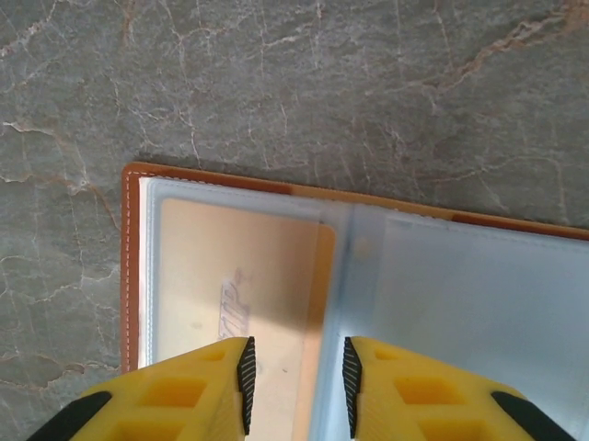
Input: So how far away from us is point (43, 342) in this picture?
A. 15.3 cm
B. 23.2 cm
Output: A. 15.3 cm
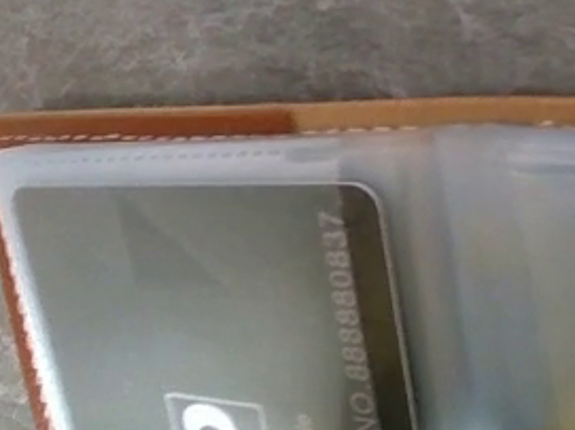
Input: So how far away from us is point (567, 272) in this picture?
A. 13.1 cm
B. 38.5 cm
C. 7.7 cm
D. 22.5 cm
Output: C. 7.7 cm
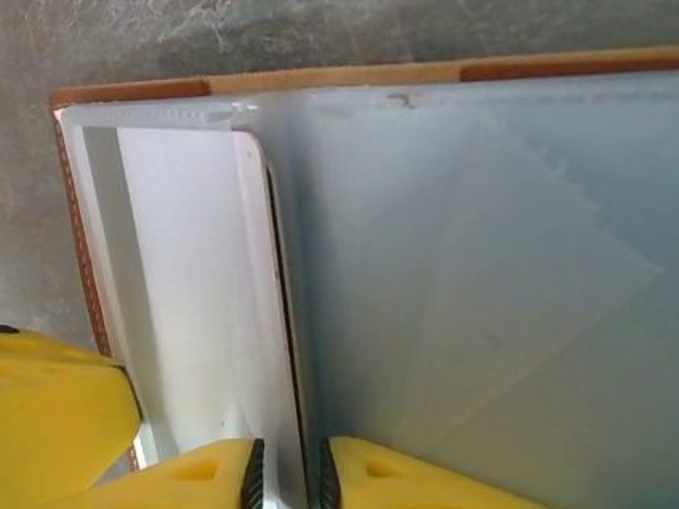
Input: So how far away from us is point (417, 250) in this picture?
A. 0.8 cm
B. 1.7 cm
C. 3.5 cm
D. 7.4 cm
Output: D. 7.4 cm
